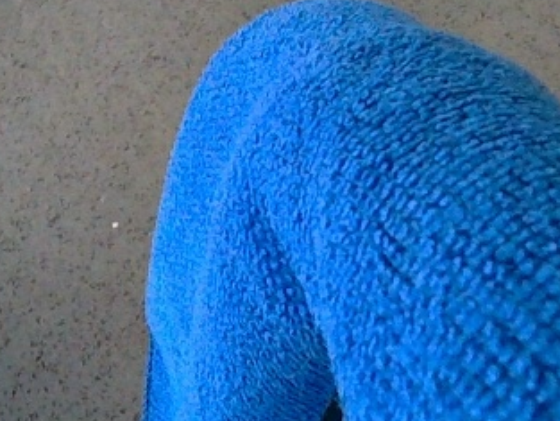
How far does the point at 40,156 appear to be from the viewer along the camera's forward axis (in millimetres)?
372

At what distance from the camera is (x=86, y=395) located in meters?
0.300

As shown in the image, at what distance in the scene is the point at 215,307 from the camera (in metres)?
0.108

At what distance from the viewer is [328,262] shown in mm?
77

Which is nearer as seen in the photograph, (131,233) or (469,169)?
(469,169)

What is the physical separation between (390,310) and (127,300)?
266 millimetres

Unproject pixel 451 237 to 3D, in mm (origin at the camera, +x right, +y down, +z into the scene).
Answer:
(16, 3, 66)

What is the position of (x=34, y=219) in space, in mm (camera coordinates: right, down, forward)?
(-119, 4, 353)

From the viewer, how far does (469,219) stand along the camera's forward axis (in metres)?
0.067

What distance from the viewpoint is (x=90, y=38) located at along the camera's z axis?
409mm

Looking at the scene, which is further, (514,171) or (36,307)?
(36,307)

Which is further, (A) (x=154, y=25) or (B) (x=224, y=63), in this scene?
(A) (x=154, y=25)

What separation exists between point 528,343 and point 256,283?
4.6cm

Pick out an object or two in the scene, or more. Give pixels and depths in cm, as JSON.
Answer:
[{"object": "towel", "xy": [464, 309], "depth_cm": 6.3}]

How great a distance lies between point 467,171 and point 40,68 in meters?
0.376

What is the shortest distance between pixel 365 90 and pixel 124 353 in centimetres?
24.4

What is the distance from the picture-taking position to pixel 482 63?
0.088 meters

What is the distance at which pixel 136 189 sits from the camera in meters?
0.349
